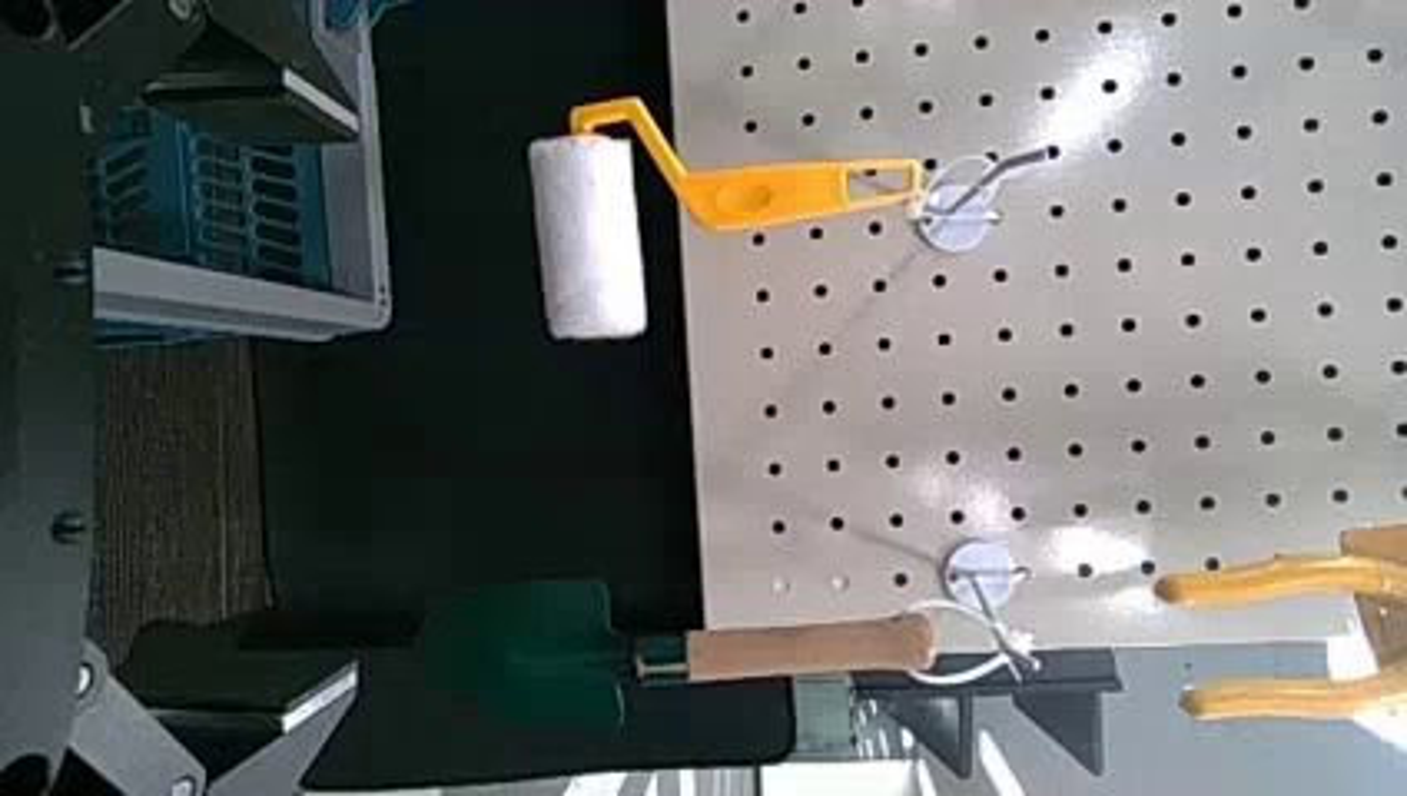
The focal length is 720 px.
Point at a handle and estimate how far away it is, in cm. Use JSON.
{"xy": [887, 641], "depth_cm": 25.7}
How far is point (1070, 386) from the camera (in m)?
0.34
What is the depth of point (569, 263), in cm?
28.4
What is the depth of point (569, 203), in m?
0.28
